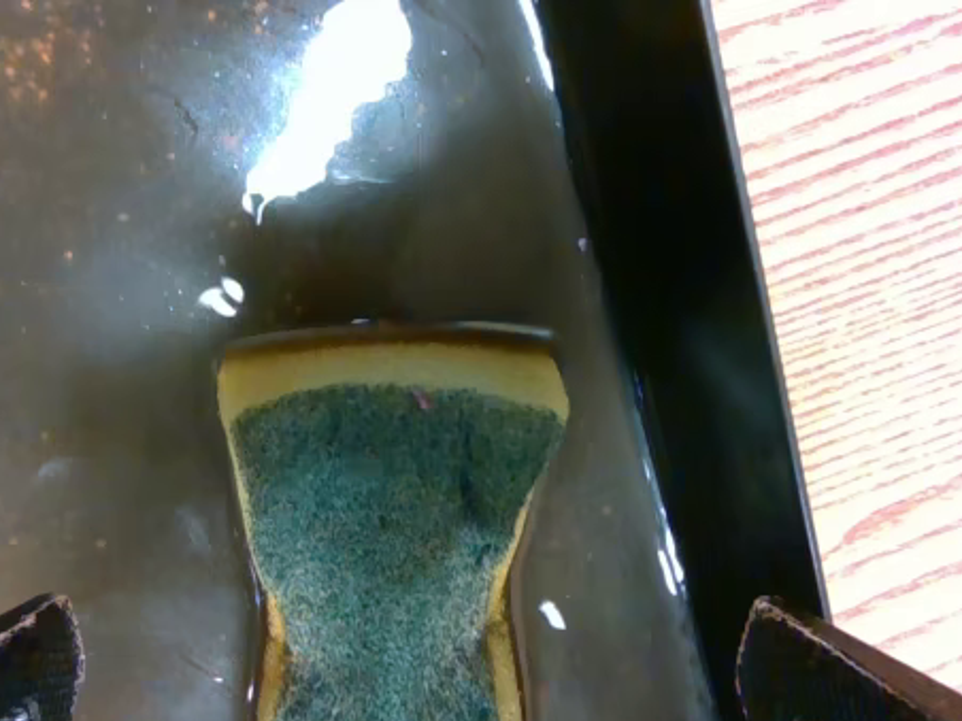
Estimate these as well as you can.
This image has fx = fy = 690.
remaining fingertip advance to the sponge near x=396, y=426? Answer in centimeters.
1.4 centimeters.
